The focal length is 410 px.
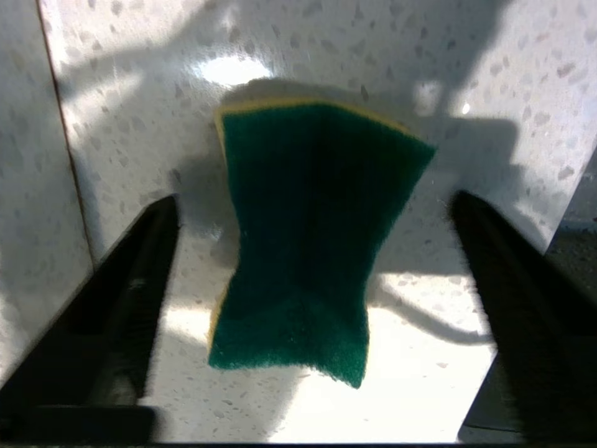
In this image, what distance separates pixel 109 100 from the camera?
12.4cm

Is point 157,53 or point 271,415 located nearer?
point 157,53

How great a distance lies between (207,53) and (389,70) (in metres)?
0.054

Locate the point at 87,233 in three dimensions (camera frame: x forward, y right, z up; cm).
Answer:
(13.7, -7.4, -0.3)

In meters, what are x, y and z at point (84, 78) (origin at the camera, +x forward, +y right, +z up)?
(0.120, -0.065, 0.044)

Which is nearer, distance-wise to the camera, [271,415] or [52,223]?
[52,223]

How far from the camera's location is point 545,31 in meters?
0.115

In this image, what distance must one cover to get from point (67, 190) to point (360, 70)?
0.100m

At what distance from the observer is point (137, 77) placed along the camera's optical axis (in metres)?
0.121

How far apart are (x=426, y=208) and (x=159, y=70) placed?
0.095m

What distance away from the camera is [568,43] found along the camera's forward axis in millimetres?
116

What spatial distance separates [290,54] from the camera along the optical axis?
0.388 feet

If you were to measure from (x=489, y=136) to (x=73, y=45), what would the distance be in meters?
0.128

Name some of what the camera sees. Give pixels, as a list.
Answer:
- green-and-yellow sponge (306,249)

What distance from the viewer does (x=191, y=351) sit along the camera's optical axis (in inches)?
6.56

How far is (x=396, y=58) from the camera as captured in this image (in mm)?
118

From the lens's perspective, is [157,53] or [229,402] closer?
[157,53]

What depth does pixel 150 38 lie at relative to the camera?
116mm
